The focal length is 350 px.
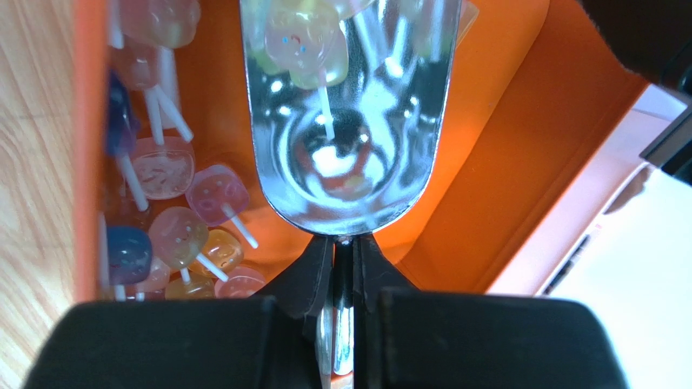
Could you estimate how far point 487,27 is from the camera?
0.538 feet

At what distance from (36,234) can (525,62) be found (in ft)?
0.722

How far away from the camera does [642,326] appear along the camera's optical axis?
1.758ft

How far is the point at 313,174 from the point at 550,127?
128mm

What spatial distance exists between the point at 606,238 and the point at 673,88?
1.884 feet

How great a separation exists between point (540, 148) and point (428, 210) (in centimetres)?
7.5

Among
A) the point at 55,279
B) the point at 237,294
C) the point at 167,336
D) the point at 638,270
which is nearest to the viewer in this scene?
the point at 167,336

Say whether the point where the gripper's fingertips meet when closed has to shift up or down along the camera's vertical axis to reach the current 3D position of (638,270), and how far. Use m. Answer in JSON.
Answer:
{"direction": "down", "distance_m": 0.099}

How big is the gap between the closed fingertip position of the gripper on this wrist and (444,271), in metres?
0.093

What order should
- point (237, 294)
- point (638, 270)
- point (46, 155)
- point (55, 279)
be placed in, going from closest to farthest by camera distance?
point (46, 155)
point (55, 279)
point (237, 294)
point (638, 270)

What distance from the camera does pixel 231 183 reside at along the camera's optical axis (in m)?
0.143

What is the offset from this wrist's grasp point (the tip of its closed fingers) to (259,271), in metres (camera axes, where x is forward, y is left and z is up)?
(0.033, 0.042, -0.024)

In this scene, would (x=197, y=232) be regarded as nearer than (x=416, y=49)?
No

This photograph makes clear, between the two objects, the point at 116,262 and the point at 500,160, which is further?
the point at 500,160

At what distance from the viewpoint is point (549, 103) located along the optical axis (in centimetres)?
16.9

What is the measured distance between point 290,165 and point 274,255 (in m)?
0.088

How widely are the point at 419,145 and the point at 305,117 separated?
0.037 metres

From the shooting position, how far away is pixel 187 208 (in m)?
0.137

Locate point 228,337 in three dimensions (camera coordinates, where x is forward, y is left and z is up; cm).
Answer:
(3.1, 1.0, -1.3)

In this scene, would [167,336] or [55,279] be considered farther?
[55,279]

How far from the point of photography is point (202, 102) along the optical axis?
118 millimetres

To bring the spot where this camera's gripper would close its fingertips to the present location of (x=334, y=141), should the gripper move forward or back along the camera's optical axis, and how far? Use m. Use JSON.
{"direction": "back", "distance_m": 0.044}

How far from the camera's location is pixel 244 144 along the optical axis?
0.450 ft

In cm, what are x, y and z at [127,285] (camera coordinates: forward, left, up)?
(13.7, 8.5, -3.7)

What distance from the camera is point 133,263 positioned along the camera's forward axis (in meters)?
0.133

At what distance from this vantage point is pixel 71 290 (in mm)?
128

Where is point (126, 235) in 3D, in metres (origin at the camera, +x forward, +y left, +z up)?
(0.127, 0.079, -0.016)
